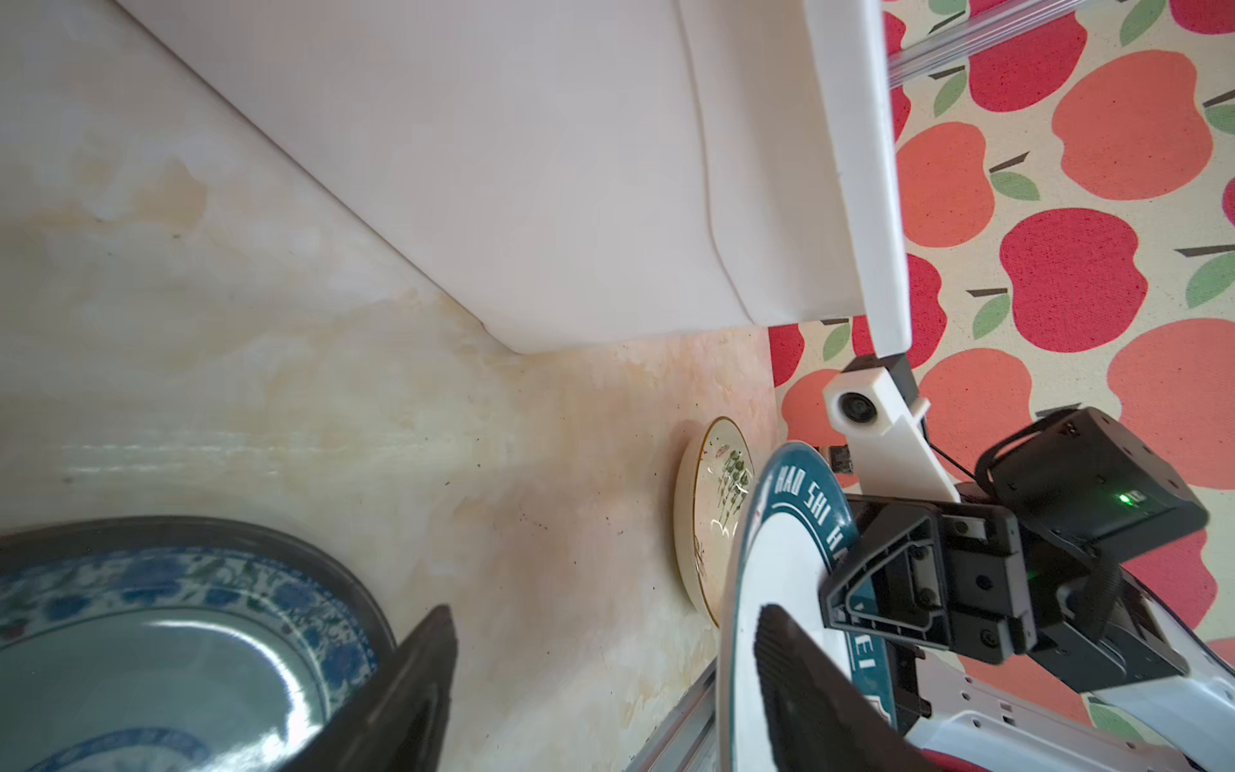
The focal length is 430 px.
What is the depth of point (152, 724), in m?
0.110
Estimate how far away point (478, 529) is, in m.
0.204
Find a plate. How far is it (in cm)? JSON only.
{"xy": [714, 470], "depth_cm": 44.4}
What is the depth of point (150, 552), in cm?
11.0
